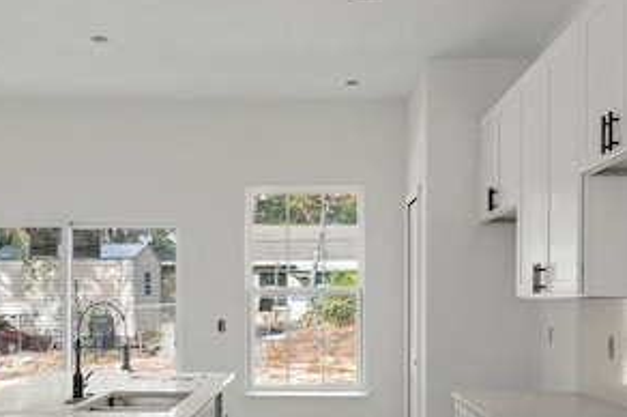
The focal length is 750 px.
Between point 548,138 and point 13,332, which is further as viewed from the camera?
point 13,332

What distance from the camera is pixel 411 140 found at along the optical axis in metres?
5.38

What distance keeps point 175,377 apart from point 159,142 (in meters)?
2.16

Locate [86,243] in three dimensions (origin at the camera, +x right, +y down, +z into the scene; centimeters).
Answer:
(-173, 28, 572)

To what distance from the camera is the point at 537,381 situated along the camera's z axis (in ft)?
14.2

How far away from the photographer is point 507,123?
3931mm

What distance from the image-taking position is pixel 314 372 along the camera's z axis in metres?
5.56

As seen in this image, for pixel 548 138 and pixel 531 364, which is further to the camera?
pixel 531 364

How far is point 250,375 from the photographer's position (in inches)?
218

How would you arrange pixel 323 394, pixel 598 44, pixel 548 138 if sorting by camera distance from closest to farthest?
pixel 598 44 → pixel 548 138 → pixel 323 394

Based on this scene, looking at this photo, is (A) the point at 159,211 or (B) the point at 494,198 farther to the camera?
(A) the point at 159,211

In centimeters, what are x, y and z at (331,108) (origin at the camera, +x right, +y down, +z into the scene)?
(14, -72, 569)

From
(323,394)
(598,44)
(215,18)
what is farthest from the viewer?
(323,394)

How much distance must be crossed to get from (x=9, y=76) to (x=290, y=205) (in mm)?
2104

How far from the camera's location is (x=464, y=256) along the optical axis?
4.52m

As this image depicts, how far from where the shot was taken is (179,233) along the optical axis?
5637 mm

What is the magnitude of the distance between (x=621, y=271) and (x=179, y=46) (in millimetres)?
2839

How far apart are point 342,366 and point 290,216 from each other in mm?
1201

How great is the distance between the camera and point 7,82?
5252 mm

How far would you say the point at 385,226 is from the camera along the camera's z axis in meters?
5.56

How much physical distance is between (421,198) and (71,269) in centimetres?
275

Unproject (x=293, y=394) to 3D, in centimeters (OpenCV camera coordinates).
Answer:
(-15, 139, 547)

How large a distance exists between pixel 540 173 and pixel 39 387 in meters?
2.55
